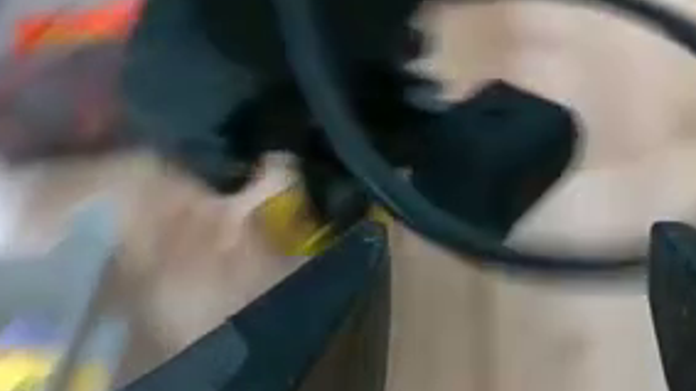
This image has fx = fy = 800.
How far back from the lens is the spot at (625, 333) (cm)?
30.7
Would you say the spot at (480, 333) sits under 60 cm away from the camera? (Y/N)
Y
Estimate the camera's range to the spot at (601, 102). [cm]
38.9
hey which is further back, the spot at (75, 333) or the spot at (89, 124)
spot at (89, 124)
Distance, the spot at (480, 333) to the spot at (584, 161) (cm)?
10.1
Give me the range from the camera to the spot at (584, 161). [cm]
36.9
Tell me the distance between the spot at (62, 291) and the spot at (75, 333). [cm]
8.4
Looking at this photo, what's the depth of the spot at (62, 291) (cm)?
36.3
